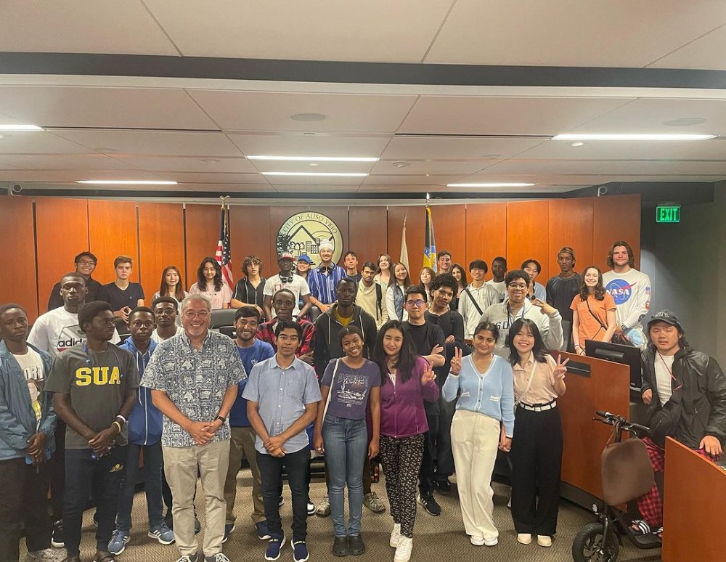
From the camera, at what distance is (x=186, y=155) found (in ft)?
17.1

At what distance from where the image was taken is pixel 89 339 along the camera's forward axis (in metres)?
3.15

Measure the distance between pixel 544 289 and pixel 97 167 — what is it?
580cm

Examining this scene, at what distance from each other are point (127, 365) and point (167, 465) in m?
0.69

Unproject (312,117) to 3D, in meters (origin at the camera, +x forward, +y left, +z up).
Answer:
(3.73, 0.38, 1.22)

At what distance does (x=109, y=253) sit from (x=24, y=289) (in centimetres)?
129

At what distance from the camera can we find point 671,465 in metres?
2.76

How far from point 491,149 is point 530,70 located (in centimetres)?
191

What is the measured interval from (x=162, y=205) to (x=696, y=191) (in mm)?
8911

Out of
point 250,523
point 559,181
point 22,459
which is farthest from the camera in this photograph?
point 559,181

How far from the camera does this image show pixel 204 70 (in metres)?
2.97

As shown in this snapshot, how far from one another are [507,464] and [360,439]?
5.83 feet

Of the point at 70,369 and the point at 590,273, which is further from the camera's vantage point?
the point at 590,273

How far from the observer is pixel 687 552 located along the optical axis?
253 cm

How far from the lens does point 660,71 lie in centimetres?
316

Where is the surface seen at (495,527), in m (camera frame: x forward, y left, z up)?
(3.69, -0.98, -1.82)

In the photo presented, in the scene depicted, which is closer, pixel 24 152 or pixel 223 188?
pixel 24 152

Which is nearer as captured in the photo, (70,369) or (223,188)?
(70,369)

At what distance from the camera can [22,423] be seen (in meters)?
3.01

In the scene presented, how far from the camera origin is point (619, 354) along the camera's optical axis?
3.75m

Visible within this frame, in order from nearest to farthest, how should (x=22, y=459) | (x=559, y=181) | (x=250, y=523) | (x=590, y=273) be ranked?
(x=22, y=459), (x=250, y=523), (x=590, y=273), (x=559, y=181)

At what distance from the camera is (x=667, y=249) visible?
9.78 metres

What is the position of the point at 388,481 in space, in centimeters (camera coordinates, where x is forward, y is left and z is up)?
(345, -18, -139)
